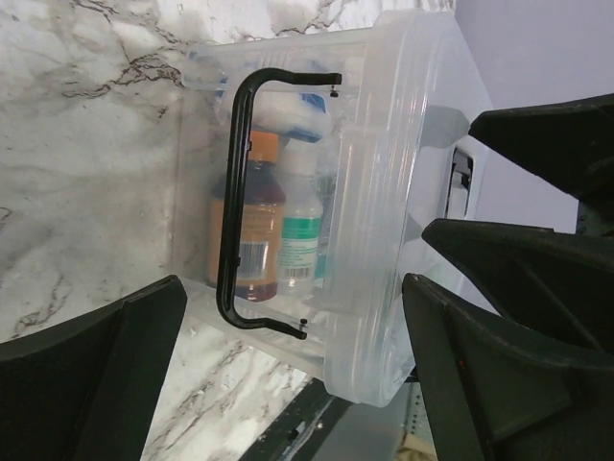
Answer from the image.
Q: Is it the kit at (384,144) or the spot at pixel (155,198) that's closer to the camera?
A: kit at (384,144)
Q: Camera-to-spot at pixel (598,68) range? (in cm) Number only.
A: 60.2
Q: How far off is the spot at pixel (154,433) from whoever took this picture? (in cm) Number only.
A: 23.2
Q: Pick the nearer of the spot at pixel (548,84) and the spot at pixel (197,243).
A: spot at pixel (197,243)
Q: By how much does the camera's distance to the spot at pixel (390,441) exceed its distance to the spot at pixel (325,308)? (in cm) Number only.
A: 73.8
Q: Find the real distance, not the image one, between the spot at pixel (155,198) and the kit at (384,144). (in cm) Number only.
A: 12.7
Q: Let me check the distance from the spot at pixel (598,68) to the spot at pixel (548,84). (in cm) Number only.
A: 6.9
